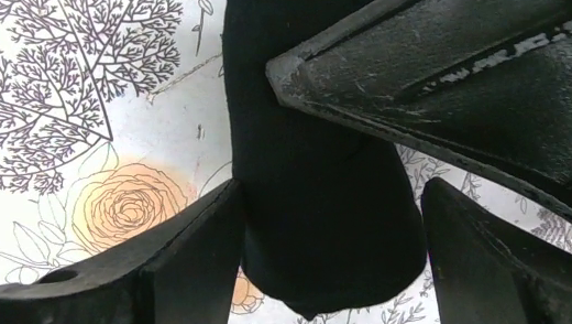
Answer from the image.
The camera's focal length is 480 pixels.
What depth does the camera see the spot at pixel <501, 31> at?
Approx. 9.7 centimeters.
What's the range from the camera to the spot at pixel <310, 73>?
Approx. 12.3 centimeters.
Please report the distance between the lens and the spot at pixel <332, 216>.
Approx. 14.7 centimeters.
